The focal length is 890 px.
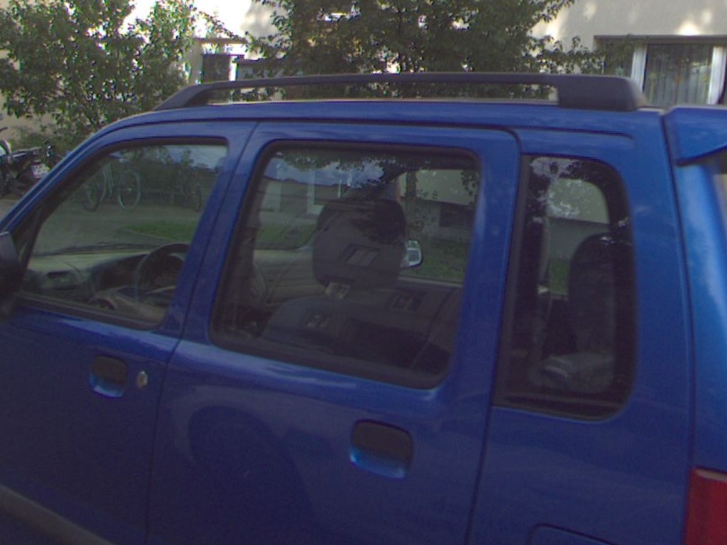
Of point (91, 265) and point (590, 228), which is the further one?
point (91, 265)

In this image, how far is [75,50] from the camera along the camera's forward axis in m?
16.6

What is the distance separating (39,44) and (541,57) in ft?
34.0

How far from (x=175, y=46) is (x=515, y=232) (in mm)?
16305

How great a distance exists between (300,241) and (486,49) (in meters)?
6.12

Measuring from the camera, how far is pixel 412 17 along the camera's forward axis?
9.16 meters

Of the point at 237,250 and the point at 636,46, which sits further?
the point at 636,46

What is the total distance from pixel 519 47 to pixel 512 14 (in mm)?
1011

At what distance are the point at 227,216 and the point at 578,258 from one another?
820 mm

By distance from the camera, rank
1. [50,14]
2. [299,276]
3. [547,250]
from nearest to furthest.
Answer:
[547,250], [299,276], [50,14]

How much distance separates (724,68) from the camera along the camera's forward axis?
1081 centimetres

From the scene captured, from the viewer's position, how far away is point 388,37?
1033 centimetres

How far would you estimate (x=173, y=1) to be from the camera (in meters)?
19.0

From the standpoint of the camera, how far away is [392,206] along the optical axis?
2.33 metres

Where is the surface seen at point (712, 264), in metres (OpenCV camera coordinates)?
(0.58, -0.01, 1.41)

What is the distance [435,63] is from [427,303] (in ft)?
22.7

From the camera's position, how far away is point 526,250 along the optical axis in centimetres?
158

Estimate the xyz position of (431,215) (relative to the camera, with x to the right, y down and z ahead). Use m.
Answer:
(0.16, -0.13, 2.08)

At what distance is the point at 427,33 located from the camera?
911 centimetres

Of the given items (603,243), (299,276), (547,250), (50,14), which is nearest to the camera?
(547,250)

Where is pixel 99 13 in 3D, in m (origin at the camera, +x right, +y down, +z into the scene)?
(-4.68, -4.55, 16.76)

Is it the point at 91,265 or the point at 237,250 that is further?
the point at 91,265

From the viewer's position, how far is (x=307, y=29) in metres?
10.2
